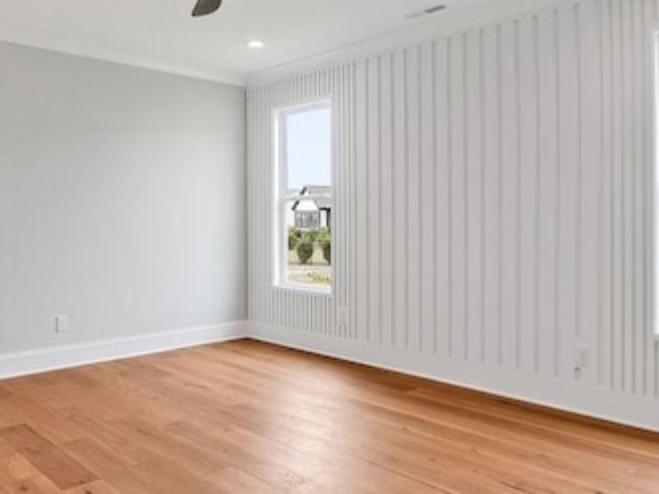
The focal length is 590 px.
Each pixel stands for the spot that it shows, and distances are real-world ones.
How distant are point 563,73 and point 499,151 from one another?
0.61m

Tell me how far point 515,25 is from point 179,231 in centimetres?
329

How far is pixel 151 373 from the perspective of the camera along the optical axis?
454 cm

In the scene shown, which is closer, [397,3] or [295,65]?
[397,3]

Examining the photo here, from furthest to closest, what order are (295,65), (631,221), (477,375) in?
(295,65) > (477,375) > (631,221)

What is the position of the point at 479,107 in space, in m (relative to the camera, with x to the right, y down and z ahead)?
(1.03, -1.00, 4.27)

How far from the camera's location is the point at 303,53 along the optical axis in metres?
5.14

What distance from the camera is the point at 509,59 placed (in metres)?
4.11

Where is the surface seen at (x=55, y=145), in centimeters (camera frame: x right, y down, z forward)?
(-224, -83, 449)

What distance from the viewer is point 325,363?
5.06 m

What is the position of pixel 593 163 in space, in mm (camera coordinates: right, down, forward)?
(1582, -522, 3805)

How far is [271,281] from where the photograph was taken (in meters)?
5.85

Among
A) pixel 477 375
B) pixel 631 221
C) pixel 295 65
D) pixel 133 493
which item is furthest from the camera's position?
pixel 295 65

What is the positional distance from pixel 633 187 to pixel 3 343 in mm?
4424

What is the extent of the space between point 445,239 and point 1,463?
3218 millimetres

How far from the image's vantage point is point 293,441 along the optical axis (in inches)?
128

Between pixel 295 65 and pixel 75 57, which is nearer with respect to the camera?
pixel 75 57

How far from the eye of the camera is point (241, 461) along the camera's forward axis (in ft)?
9.70

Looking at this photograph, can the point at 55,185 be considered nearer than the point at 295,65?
Yes

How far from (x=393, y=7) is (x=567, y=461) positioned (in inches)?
117

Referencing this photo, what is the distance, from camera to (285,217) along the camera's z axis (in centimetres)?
584

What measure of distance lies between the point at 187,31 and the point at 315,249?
2.27m

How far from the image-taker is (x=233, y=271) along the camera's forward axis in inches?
235
